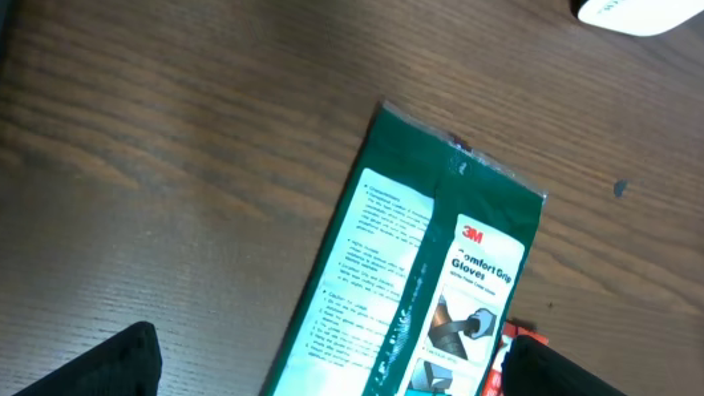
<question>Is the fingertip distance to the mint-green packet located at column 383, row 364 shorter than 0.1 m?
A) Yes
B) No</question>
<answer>B</answer>
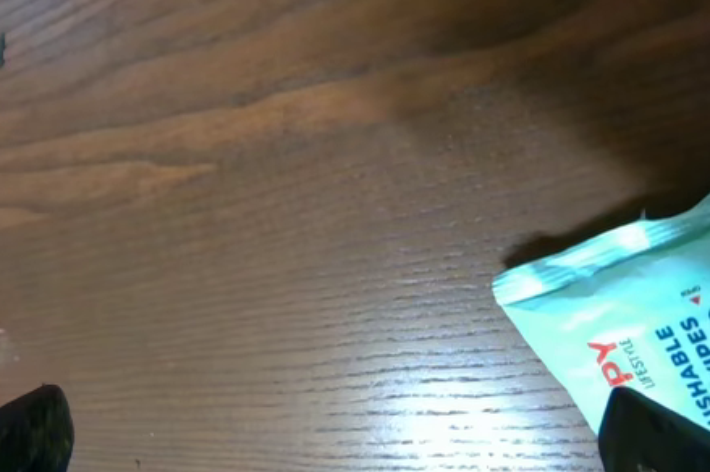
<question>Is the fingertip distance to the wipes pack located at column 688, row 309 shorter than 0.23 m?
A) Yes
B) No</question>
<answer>A</answer>
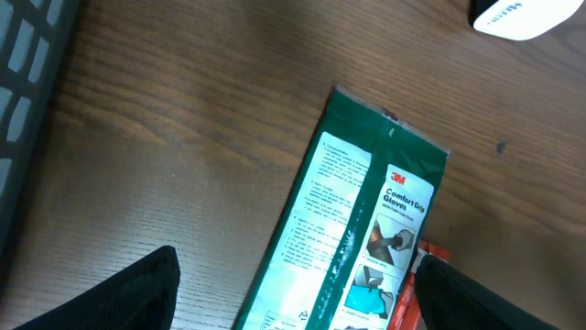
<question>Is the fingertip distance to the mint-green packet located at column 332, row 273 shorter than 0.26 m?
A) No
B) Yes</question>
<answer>B</answer>
